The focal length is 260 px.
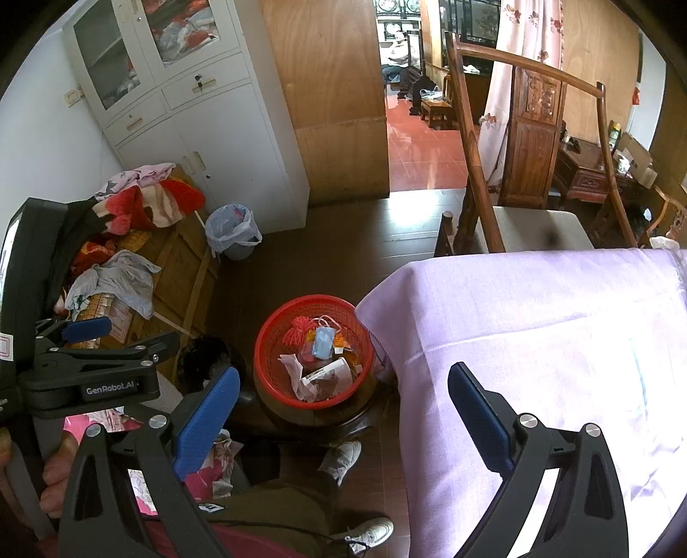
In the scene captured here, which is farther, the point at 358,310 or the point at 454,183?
the point at 454,183

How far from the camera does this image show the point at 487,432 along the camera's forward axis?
71 millimetres

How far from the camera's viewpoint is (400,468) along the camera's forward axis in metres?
0.747

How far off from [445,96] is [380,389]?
341.1cm

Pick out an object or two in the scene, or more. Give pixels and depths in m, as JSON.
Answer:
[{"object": "lilac cloth", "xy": [536, 326], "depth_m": 0.216}, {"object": "wooden chair", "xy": [528, 223], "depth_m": 0.610}]

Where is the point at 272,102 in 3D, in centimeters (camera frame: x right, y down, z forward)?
(-32.1, -83.3, 90.4)

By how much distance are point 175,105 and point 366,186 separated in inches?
49.27

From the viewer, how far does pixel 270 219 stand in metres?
1.357

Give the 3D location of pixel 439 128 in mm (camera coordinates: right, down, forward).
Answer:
(1063, -1878, 2455)

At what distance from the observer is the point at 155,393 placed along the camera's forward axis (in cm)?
10.6

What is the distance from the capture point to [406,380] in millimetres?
220

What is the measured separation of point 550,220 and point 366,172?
119.5cm

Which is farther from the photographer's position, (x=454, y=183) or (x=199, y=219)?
(x=454, y=183)

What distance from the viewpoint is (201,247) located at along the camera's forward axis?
113.4 cm

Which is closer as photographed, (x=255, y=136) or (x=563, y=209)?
(x=255, y=136)

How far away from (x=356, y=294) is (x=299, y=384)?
754 mm

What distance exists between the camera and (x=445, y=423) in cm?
17.8

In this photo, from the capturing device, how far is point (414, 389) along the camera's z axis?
0.678ft
